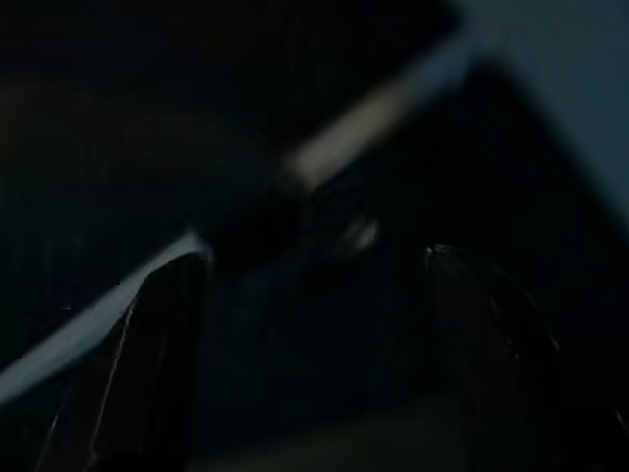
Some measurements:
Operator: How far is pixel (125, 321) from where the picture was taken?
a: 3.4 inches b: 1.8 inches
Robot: a
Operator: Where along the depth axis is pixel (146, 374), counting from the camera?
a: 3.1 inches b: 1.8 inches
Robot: a
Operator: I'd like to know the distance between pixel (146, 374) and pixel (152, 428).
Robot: 0.3 inches
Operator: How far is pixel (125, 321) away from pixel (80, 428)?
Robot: 0.7 inches
